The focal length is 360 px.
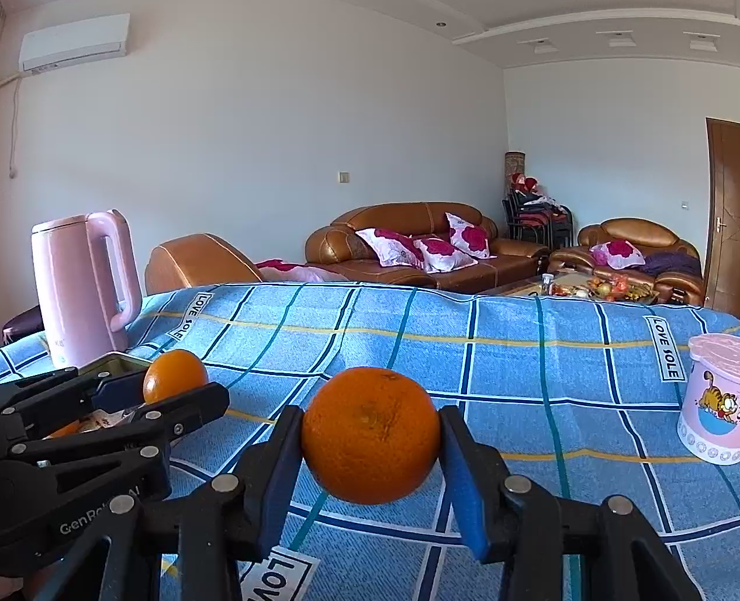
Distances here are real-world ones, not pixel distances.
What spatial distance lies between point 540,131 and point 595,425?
14.787 ft

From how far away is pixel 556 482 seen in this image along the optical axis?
0.194 metres

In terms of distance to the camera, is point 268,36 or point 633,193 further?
point 633,193

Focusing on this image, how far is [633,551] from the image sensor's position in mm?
45

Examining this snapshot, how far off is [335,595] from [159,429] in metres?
0.120

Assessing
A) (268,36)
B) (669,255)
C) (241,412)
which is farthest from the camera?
(669,255)

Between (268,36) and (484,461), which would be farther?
(268,36)

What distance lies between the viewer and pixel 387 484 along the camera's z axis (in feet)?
0.306

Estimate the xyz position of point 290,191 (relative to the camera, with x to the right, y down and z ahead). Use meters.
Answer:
(-0.586, -0.818, 2.546)

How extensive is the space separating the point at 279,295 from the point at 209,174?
6.882 feet

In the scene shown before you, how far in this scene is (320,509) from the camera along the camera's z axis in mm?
195

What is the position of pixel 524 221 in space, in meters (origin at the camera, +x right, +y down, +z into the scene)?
(1.686, -0.879, 3.613)

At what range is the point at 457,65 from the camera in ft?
10.970

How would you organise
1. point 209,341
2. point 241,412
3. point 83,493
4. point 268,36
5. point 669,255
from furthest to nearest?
point 669,255 → point 268,36 → point 209,341 → point 241,412 → point 83,493

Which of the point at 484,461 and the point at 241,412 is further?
the point at 241,412

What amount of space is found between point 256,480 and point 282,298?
0.418 metres

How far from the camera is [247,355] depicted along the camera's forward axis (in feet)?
1.342

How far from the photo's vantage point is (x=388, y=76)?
112.38 inches

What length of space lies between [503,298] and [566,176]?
4098mm

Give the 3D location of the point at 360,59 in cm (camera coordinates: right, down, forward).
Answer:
(-7.6, -212.8, 265.0)

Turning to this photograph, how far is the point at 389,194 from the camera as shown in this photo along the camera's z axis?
3099 millimetres

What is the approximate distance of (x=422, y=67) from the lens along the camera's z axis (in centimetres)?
306.6

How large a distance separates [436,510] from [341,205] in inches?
110.23
